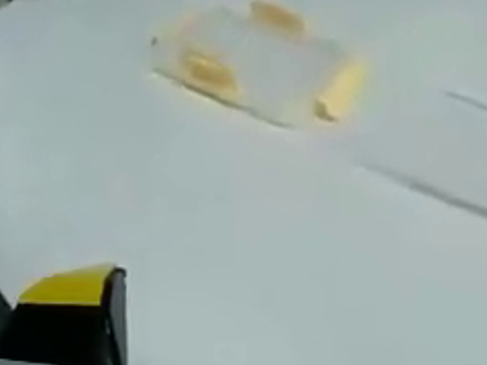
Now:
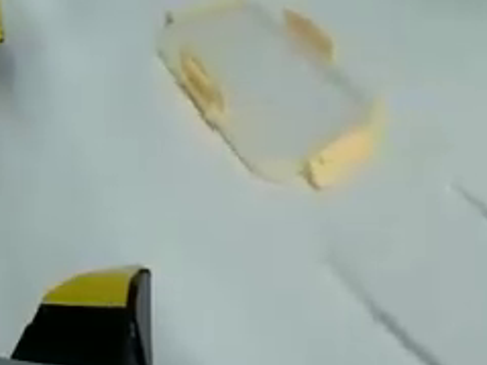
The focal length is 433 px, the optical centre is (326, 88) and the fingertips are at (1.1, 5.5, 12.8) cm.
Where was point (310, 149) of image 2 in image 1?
[316, 94]
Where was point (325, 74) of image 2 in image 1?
[303, 42]
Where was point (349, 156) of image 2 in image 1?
[349, 91]
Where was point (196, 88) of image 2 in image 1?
[204, 80]
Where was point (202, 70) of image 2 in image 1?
[209, 60]
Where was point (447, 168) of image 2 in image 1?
[429, 81]
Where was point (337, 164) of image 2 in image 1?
[341, 99]
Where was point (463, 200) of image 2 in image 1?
[456, 101]
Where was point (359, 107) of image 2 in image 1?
[341, 57]
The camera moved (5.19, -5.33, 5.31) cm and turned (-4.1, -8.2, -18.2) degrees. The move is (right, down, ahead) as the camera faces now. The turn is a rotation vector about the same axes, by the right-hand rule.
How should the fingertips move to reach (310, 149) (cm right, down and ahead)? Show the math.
Match in image 1: (316, 94)
Lens distortion: small
With the camera's turn undone = (316, 94) rotated by (4.1, 8.2, 18.2) degrees = (381, 70)
Shift in y = 70 − 149 = -79 px
Pixels from centre = 70 − 88 = -18 px
Depth = (focal length × move down − pixels from centre × move ahead) ÷ shift = (433 × (-5.33) − (-18) × 5.31) ÷ (-79) = (-2307.89 − (-95.58)) ÷ (-79) = -2212.31 ÷ (-79) = 28.0 cm
Right of the camera = (x − centre x) × depth ÷ focal length = (310 − 326) × 28.0 ÷ 433 = -1.0 cm
Down from the camera = (y − centre y) × depth ÷ focal length = (149 − 88) × 28.0 ÷ 433 = 3.9 cm
Offset = (right, down, depth) − fingertips = (-1.0, 3.9, 28.0) − (1.1, 5.5, 12.8) = (-2.1, -1.6, 15.2) cm
Between the fingers? no
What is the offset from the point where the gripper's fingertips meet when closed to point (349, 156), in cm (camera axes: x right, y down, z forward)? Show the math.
Match in image 1: (349, 91)
Lens distortion: small
With the camera's turn undone = (349, 91) rotated by (4.1, 8.2, 18.2) degrees = (414, 77)
Shift in y = 77 − 156 = -79 px
Pixels from centre = 77 − 88 = -11 px
Depth = (focal length × move down − pixels from centre × move ahead) ÷ shift = (433 × (-5.33) − (-11) × 5.31) ÷ (-79) = (-2307.89 − (-58.41)) ÷ (-79) = -2249.48 ÷ (-79) = 28.5 cm
Right of the camera = (x − centre x) × depth ÷ focal length = (349 − 326) × 28.5 ÷ 433 = 1.5 cm
Down from the camera = (y − centre y) × depth ÷ focal length = (156 − 88) × 28.5 ÷ 433 = 4.5 cm
Offset = (right, down, depth) − fingertips = (1.5, 4.5, 28.5) − (1.1, 5.5, 12.8) = (0.4, -1.0, 15.7) cm
Between the fingers? no
